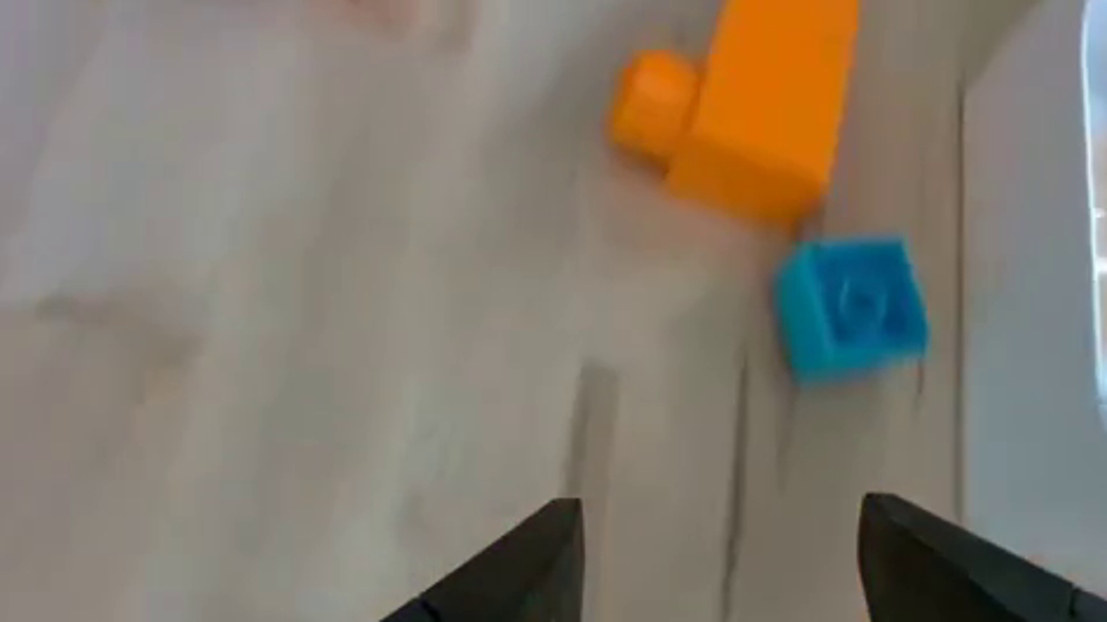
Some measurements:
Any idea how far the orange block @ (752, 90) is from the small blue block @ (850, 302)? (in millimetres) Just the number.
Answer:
60
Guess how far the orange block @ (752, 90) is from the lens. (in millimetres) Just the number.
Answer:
195
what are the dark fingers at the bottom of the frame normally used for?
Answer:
They're used to grasp and hold objects.
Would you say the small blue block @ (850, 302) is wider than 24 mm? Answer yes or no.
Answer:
yes
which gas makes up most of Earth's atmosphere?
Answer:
Nitrogen
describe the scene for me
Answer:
A blurry close-up looks down on a pale, wood-look surface with an orange block and a small blue block towards the right. Two dark gripper fingers come in from the bottom edge. A pale object with a shiny, clear-looking rim runs along the right side.
